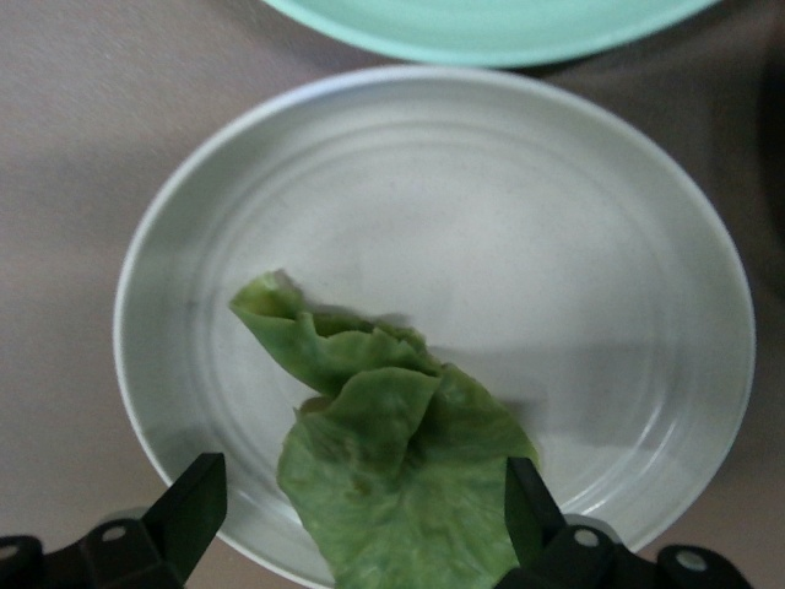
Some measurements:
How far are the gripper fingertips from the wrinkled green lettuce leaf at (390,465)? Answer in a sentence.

The separation between the fingertips and the wrinkled green lettuce leaf at (390,465) measures 10 millimetres.

